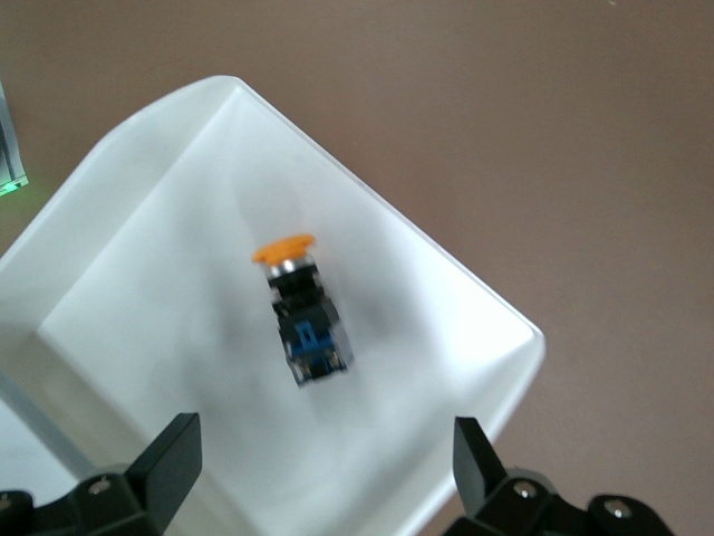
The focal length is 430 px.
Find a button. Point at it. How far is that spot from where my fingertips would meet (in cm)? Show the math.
Where the fingertips would meet: pixel (331, 427), depth ≈ 16.4 cm
Button: pixel (302, 317), depth ≈ 23.5 cm
Forward = object depth - fingertip depth = 23.5 - 16.4 = 7.1 cm
Right of the fingertips ≈ -2.0 cm
Down from the fingertips ≈ -3.4 cm
Total distance = sqrt(forward^2 + right^2 + down^2) = sqrt(7.1^2 + (-2.0)^2 + (-3.4)^2) = 8.1 cm
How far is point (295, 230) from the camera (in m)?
0.275
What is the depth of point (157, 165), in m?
0.277
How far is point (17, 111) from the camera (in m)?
0.572
